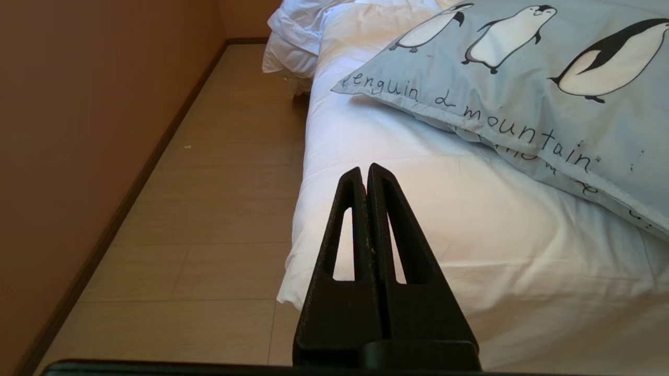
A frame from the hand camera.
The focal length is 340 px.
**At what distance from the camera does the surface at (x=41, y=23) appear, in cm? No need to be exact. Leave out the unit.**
91

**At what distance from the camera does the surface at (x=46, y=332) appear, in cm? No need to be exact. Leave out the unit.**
88

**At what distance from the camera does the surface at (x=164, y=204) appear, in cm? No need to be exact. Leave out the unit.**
127

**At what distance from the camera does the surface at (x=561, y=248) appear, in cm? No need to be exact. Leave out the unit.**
37

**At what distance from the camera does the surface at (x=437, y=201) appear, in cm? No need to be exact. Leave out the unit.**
41

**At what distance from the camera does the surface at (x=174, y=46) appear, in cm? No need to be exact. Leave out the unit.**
167

